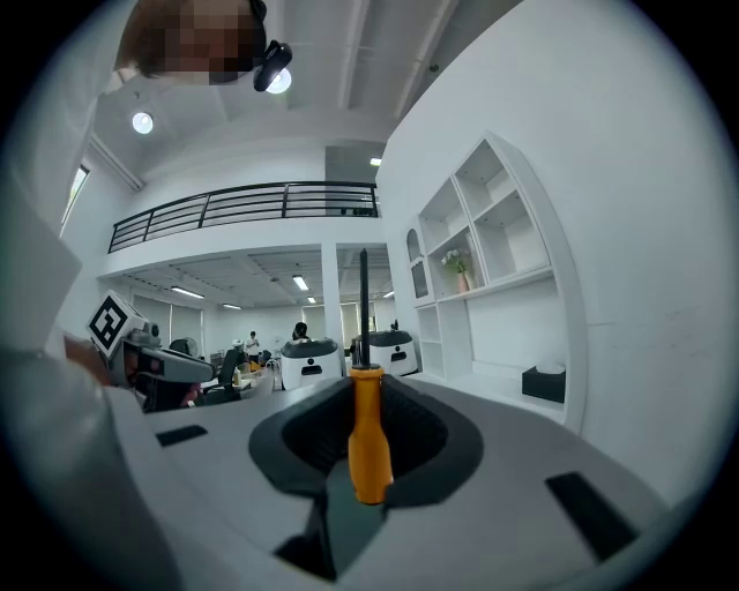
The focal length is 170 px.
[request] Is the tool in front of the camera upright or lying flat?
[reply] It is upright, with its dark shaft pointing up.
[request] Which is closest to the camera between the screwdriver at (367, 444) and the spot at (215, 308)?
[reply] the screwdriver at (367, 444)
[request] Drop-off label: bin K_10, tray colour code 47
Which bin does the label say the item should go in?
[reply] Bin K_10
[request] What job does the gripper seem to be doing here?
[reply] It seems to be picking up or holding a hand tool.
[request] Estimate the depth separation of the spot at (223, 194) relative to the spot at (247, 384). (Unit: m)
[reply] 0.32 m
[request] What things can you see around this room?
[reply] I can see a screwdriver, white shelves with a vase of flowers, a black tissue box, a balcony railing, ceiling lights and white machines in the background.
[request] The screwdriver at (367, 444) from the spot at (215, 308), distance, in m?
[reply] 7.44 m
